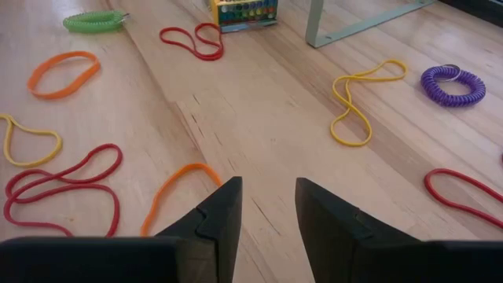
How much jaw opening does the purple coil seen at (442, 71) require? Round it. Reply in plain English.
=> About 5 centimetres.
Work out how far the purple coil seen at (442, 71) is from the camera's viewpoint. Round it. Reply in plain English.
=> 24 centimetres or so.
